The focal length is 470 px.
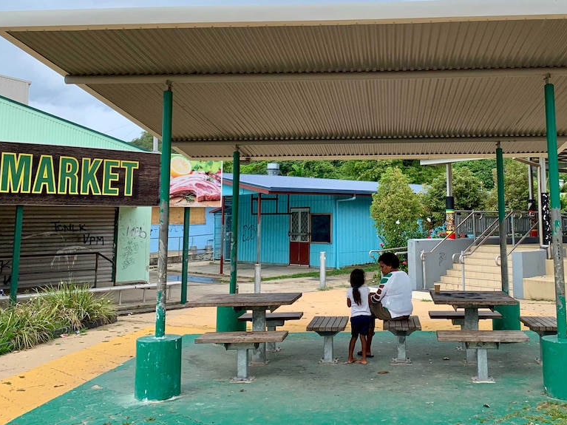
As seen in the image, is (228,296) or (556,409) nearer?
(556,409)

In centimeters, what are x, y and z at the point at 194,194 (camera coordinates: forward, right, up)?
(1476, -278, 57)

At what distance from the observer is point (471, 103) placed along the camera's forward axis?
6012mm

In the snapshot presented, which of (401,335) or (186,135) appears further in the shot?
(186,135)

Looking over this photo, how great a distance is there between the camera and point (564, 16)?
3718 mm

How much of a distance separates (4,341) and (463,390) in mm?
6805

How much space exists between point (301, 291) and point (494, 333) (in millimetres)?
9174

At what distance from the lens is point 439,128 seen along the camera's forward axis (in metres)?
7.22

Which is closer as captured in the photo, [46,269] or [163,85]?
[163,85]

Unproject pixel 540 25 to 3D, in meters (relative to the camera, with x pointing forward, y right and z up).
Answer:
(3.98, 2.18, 1.59)

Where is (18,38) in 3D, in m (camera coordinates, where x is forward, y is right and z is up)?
(4.29, -2.39, 1.57)

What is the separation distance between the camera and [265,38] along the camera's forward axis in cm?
431

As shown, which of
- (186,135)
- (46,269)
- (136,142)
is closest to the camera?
(186,135)

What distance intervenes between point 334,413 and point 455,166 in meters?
36.2

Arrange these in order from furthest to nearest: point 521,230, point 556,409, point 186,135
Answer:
point 521,230, point 186,135, point 556,409

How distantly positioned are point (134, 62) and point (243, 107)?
1.70 m

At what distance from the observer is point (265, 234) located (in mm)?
23596

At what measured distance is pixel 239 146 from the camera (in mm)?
8068

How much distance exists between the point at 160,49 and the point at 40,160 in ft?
23.1

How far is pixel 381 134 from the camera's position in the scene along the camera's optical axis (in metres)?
7.54

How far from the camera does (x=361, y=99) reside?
5977 mm

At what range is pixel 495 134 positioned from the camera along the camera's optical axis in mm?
7527

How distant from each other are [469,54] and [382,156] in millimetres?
4126
